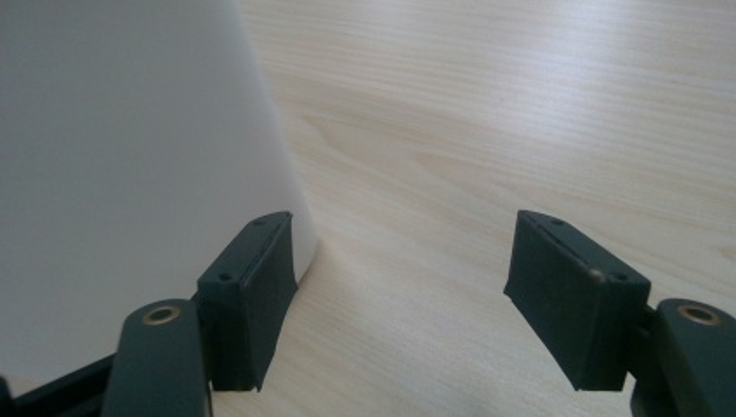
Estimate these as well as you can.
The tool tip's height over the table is 7 cm.
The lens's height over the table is 16 cm.
